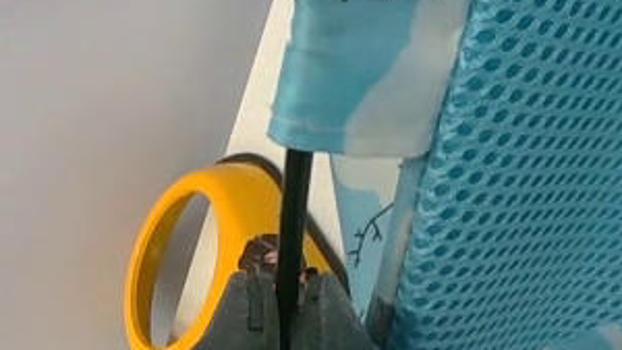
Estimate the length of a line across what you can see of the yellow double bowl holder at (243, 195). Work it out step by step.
Physical size ~ 18.2 cm
Edge pixels: (129, 342), (254, 161)
Apparent size = sqrt((254 - 129)**2 + (342 - 161)**2) = 220 px
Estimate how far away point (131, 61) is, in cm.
71.5
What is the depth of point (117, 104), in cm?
71.2
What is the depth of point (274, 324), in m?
0.113
